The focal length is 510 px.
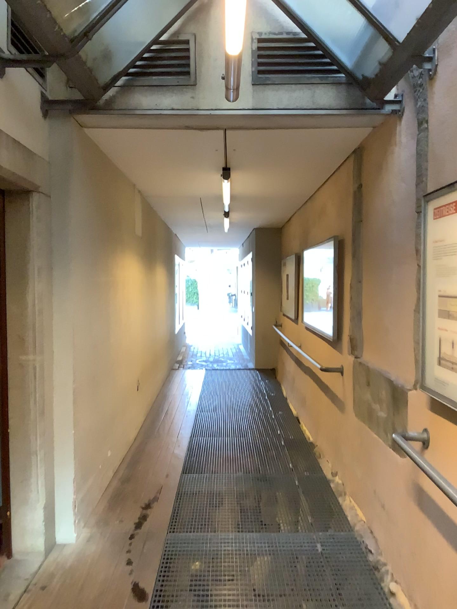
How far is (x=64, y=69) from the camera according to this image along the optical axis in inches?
102

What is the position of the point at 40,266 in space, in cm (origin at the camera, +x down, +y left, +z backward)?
(-21, 108, -291)

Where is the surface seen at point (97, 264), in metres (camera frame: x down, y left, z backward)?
(-0.28, 0.95, -3.65)

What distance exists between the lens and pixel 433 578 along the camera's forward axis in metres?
2.16

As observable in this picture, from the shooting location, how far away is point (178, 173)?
4539 mm

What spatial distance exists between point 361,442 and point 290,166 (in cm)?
228

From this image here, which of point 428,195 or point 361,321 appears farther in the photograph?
point 361,321

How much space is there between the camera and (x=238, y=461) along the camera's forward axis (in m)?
4.50

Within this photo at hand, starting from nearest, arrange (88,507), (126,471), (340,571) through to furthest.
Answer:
(340,571) < (88,507) < (126,471)

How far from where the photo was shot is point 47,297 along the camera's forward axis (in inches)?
116

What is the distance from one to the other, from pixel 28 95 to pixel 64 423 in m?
1.88

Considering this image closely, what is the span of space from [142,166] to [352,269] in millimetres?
1933

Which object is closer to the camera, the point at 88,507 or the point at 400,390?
the point at 400,390

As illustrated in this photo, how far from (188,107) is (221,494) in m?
2.72

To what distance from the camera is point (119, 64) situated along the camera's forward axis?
2.86m

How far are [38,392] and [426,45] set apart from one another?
2656mm

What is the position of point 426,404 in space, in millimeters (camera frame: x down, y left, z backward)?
(472, -911, -2361)

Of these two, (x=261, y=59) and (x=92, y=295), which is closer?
(x=261, y=59)

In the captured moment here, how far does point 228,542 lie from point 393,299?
1779 mm

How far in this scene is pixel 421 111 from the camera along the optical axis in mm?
2453

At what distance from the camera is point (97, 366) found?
3.65 m

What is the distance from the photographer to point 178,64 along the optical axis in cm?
303

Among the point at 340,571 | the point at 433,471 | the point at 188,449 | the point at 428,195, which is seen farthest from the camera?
the point at 188,449
